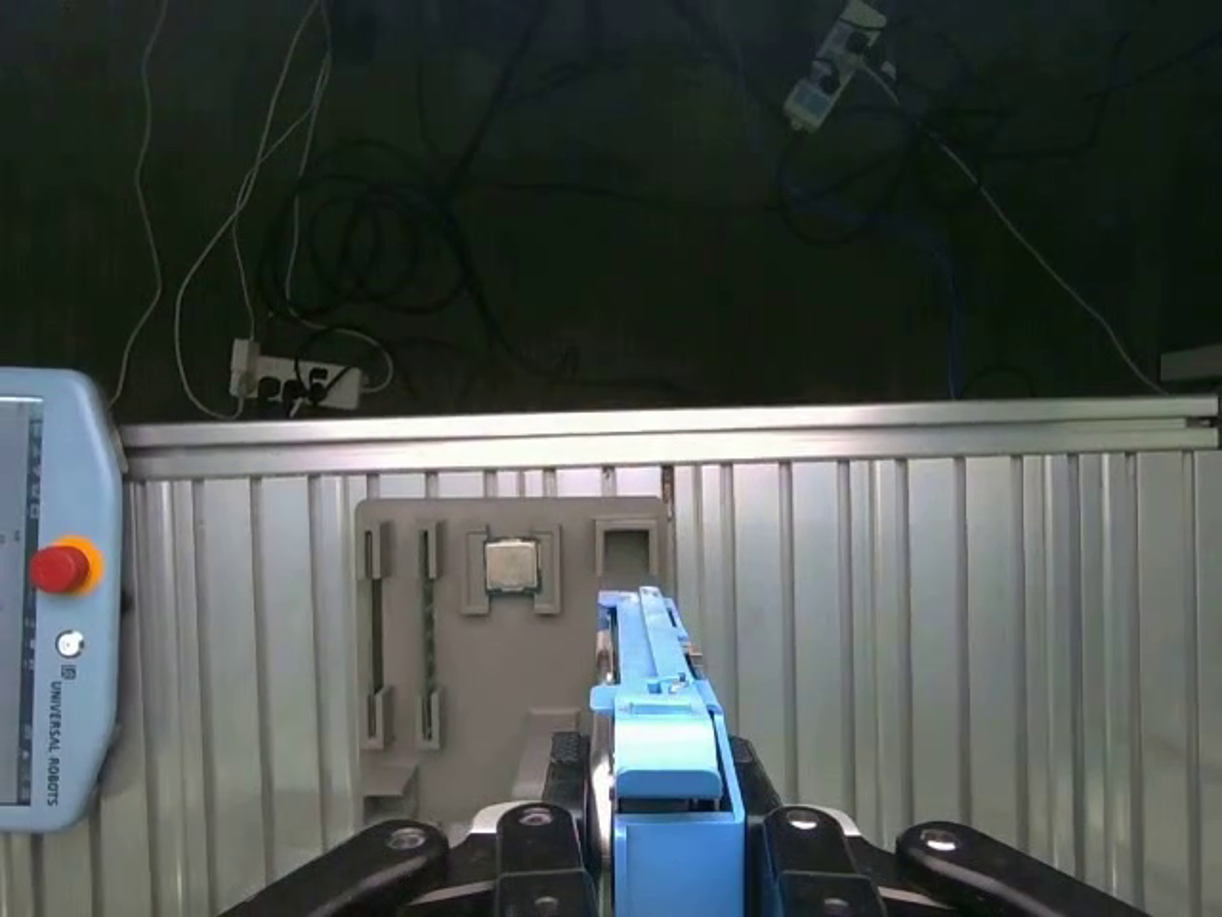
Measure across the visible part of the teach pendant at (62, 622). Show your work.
Actual size: about 29.1 cm
Edges: (62, 371), (62, 828)
Apparent size = 828 - 371 = 457 px
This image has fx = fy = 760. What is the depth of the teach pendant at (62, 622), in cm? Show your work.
Depth = focal length * actual size / apparent size = 760 * 29.1 / 457 = 48.4 cm
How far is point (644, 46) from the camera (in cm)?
132.0
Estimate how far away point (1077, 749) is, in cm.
51.7
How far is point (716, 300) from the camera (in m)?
1.341
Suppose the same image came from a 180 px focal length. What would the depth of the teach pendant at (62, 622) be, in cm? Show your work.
Depth = focal length * actual size / apparent size = 180 * 29.1 / 457 = 11.5 cm
